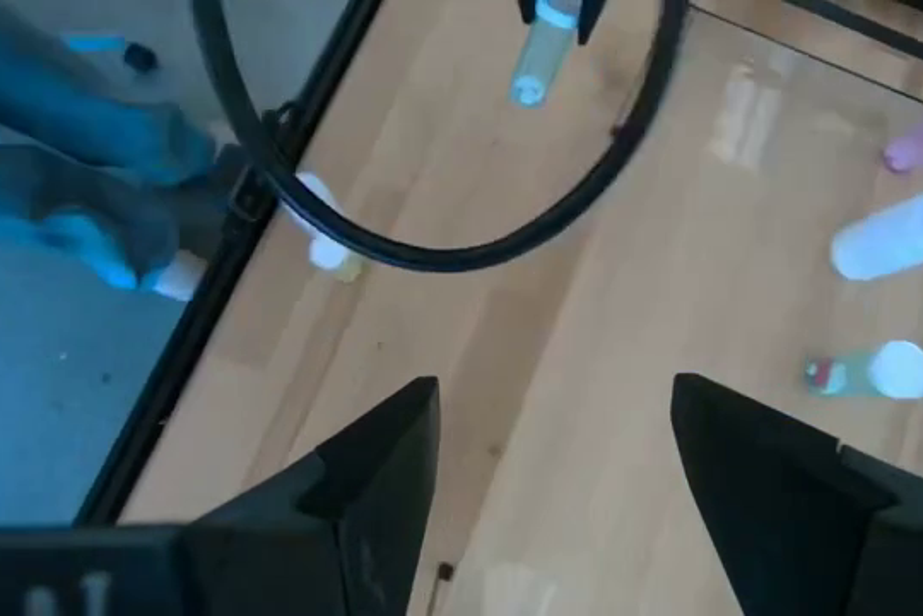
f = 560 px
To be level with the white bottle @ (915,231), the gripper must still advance 16.7 cm.
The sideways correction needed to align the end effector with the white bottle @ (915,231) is 18.8 cm to the right.
